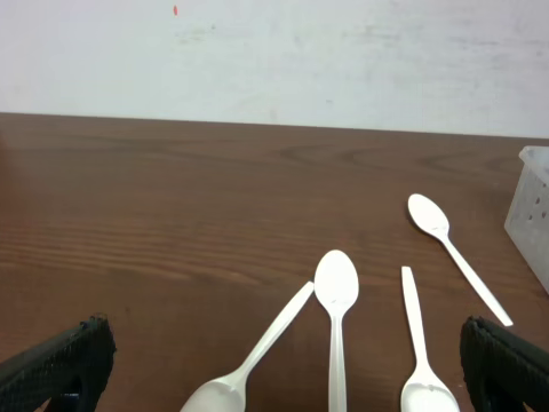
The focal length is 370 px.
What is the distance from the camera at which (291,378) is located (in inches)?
10.06

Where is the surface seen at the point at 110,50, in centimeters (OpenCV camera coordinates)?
(-25.1, -23.7, 57.0)

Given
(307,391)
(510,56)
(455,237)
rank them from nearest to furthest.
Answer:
1. (307,391)
2. (455,237)
3. (510,56)

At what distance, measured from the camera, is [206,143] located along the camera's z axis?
558 millimetres

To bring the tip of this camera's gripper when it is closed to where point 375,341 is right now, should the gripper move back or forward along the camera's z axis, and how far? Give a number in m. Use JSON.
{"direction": "forward", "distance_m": 0.183}

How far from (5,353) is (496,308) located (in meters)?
0.384

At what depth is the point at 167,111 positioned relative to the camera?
617 millimetres

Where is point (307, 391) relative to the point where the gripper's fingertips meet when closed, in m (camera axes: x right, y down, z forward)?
(0.021, 0.091, 0.152)

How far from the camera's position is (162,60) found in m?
0.568

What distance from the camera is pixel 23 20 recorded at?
559mm

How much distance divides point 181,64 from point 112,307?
398 mm

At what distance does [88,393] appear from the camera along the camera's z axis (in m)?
0.086

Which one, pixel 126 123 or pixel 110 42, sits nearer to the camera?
pixel 110 42

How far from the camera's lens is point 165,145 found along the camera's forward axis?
0.551 metres

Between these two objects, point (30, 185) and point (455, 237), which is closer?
point (455, 237)

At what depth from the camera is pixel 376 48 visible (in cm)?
52.2

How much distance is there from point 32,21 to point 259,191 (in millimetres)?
443

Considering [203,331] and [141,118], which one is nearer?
[203,331]

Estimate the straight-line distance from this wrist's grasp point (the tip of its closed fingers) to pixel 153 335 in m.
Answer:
0.221

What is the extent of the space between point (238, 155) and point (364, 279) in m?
0.273

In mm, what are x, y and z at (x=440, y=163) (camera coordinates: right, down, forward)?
(231, -60, 510)

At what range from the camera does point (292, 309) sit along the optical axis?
0.302 meters

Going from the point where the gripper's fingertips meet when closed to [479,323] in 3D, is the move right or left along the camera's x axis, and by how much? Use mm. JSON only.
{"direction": "right", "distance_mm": 47}

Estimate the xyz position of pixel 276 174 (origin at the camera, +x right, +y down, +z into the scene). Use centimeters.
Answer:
(0.2, -4.1, 48.5)

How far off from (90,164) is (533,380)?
1.768 ft

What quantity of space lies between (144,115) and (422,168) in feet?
1.469

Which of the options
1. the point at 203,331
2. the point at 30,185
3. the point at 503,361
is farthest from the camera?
the point at 30,185
